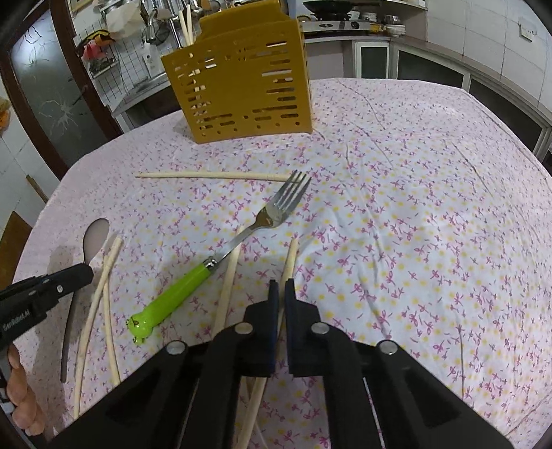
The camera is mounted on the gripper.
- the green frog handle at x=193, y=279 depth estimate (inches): 5.5
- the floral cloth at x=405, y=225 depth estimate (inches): 5.5
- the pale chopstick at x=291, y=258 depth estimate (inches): 5.6
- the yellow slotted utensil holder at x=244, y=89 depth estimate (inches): 7.9
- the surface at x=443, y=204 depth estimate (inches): 5.6
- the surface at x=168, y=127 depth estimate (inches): 12.6
